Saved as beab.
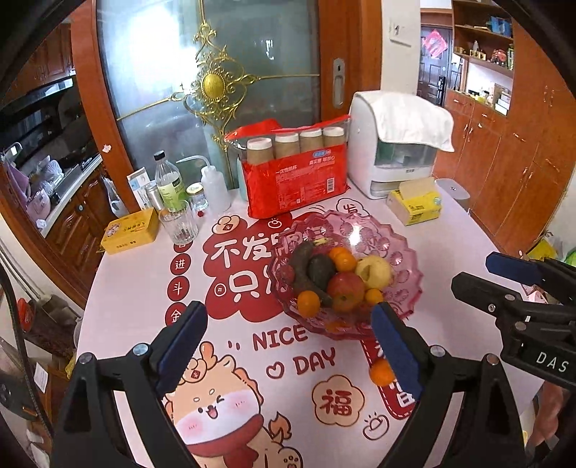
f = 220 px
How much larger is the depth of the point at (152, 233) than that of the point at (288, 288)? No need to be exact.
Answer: My estimate is 17 centimeters.
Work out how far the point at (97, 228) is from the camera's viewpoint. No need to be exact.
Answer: The camera is 117 centimeters from the point at (97, 228).
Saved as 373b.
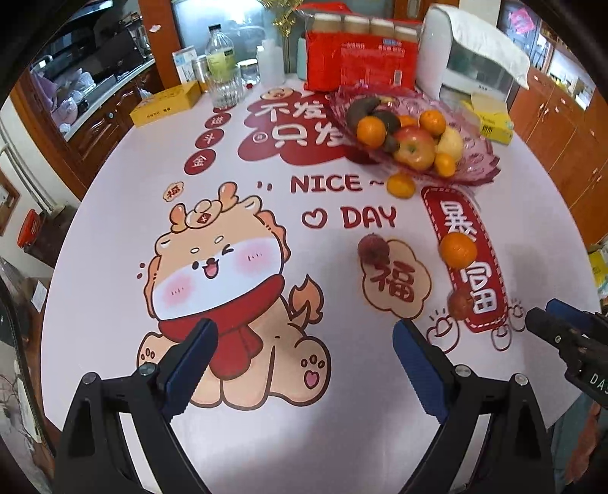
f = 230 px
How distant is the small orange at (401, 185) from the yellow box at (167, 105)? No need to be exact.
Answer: Best guess: 55 centimeters.
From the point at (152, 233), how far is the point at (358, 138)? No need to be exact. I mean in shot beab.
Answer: Roughly 60 centimeters in a straight line.
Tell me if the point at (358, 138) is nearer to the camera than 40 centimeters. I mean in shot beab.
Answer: no
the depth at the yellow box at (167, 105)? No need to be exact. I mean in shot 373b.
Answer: About 40 centimeters from the camera.
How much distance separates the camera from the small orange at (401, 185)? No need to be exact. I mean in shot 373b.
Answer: Somewhere near 26 centimeters.
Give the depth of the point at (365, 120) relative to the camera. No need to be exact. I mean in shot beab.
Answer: Looks like 44 centimeters.
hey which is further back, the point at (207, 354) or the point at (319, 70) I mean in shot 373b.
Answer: I think the point at (319, 70).
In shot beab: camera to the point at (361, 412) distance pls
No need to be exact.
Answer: About 25 centimeters from the camera.
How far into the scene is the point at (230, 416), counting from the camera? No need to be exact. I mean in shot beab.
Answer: About 26 centimeters from the camera.
